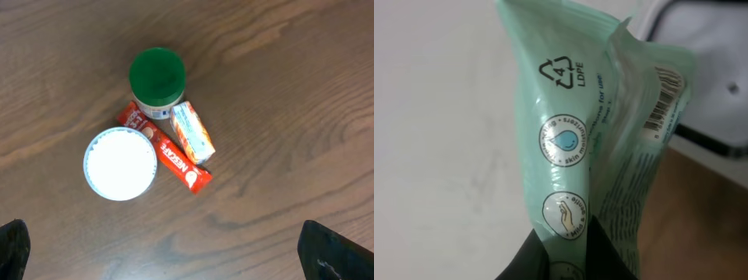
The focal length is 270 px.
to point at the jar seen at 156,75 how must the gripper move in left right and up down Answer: 0.6 cm left, 1.8 cm up.
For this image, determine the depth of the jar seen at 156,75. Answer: 30.6 cm.
